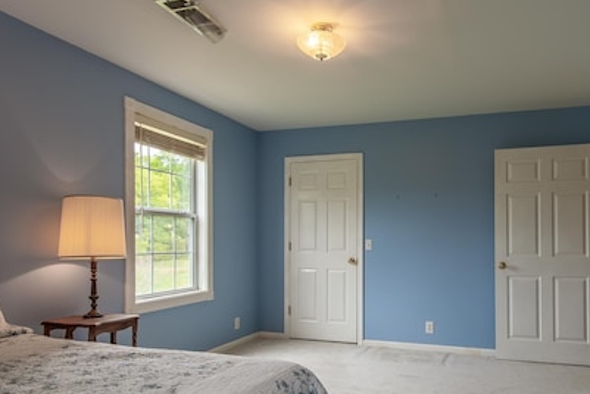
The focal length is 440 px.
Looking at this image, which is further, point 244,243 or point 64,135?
point 244,243

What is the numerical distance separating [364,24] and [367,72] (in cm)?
75

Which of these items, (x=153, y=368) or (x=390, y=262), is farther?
(x=390, y=262)

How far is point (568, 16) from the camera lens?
2.33 meters

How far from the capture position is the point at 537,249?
12.1 feet

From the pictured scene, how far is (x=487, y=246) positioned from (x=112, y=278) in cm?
322

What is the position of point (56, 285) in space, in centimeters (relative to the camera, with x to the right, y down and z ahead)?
(-145, 57, 291)

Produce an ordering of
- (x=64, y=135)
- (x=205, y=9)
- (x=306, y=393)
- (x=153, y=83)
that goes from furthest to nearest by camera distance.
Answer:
(x=153, y=83) > (x=64, y=135) > (x=205, y=9) > (x=306, y=393)

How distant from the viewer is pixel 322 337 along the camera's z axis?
15.3 ft

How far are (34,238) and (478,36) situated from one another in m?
2.92

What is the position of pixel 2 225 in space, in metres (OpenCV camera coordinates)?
(-1.57, 0.17, 2.63)

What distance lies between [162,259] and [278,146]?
74.5 inches

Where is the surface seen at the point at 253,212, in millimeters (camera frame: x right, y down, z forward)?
(-435, 190, 5043)

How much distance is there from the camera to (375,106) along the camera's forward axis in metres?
4.12

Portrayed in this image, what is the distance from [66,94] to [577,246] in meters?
4.12

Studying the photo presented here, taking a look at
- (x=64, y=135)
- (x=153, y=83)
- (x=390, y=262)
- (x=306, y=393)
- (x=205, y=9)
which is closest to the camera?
(x=306, y=393)

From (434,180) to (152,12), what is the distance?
2877 mm

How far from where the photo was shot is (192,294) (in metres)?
3.97

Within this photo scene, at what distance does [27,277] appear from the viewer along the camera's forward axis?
2736 millimetres

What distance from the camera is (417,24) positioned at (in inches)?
99.8

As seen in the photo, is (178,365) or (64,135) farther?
(64,135)

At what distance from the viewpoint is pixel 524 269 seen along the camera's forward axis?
12.2ft

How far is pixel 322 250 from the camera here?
4.74 meters
